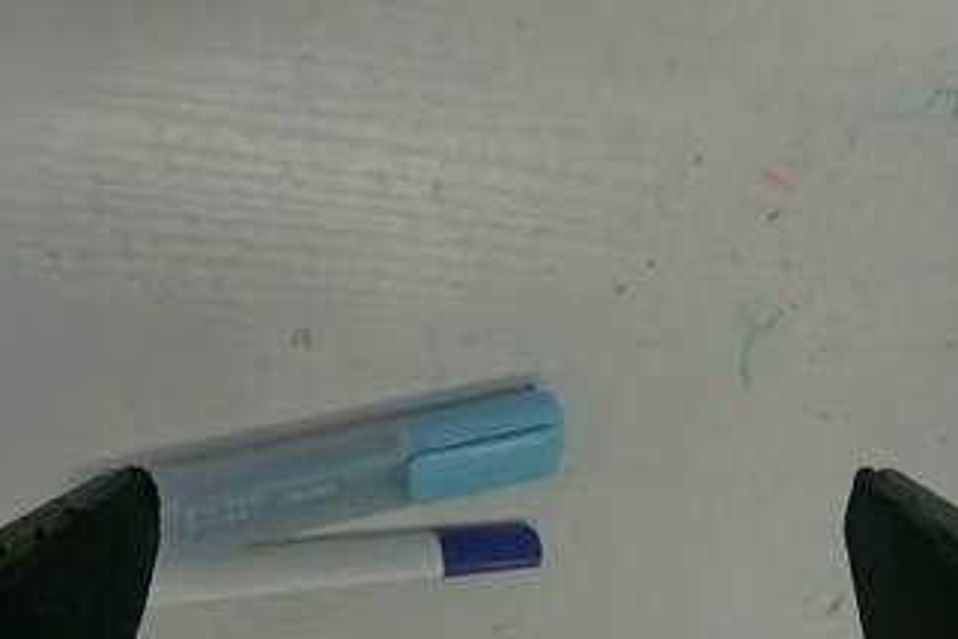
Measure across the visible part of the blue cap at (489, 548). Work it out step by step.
True span: about 2.8 cm
Opposite edges: (441, 553), (539, 543)
Apparent span = sqrt((539 - 441)^2 + (553 - 543)^2) = 99 px
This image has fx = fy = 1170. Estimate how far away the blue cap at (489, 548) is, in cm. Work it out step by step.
Distance = focal length * true span / apparent span = 1170 * 2.8 / 99 = 33.1 cm
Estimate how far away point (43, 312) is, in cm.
24.8
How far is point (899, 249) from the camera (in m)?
0.357
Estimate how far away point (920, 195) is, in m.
0.352
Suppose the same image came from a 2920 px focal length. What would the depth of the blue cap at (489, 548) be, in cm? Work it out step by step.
Distance = focal length * true span / apparent span = 2920 * 2.8 / 99 = 82.6 cm
